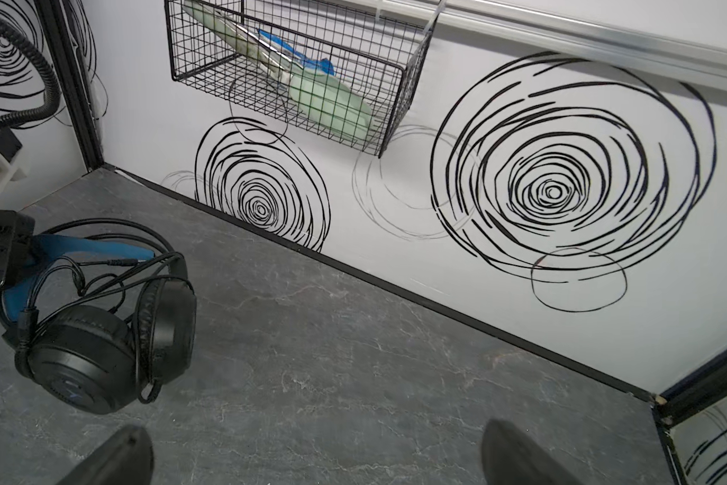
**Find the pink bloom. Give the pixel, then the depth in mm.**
This image doesn't seem to have a pink bloom in it.

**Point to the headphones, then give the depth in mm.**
(x=105, y=350), 300 mm

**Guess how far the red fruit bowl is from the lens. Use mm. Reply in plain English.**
I don't see a red fruit bowl.

